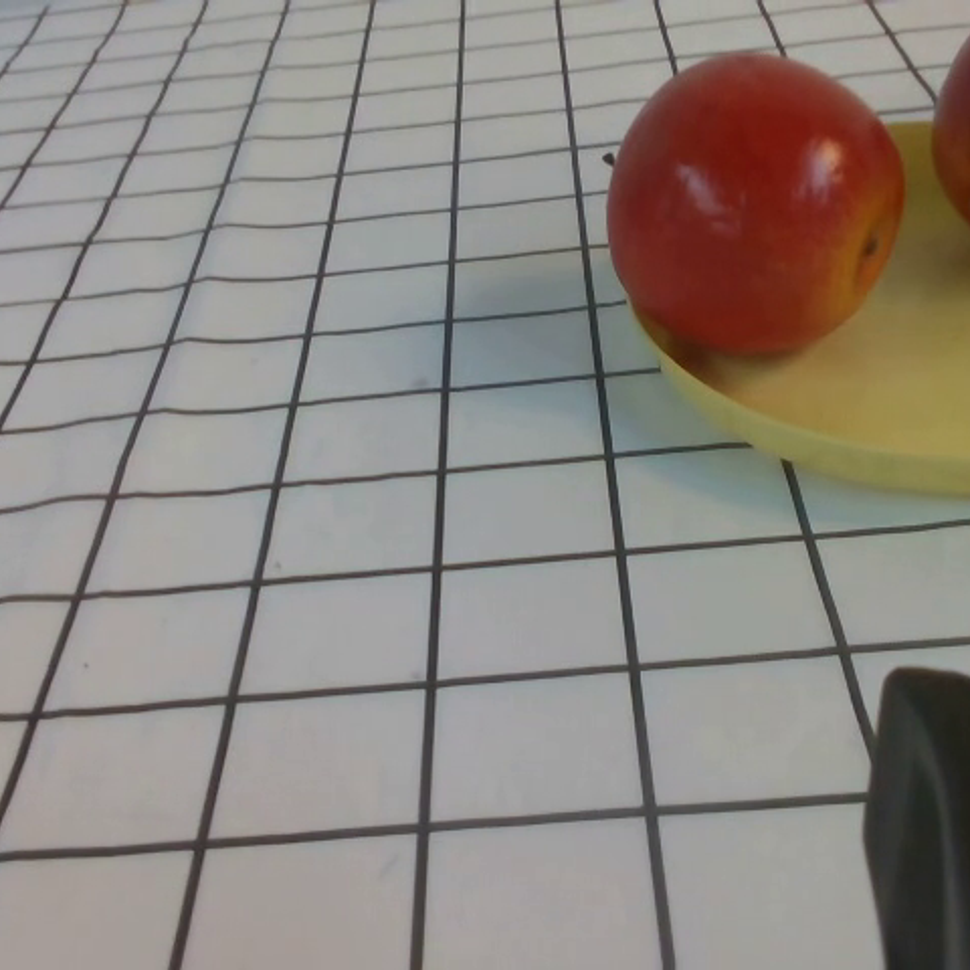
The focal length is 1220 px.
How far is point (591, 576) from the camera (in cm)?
31.3
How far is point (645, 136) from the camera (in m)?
0.337
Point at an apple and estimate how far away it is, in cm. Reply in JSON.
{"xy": [756, 197], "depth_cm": 31.9}
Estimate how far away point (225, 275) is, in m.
0.452
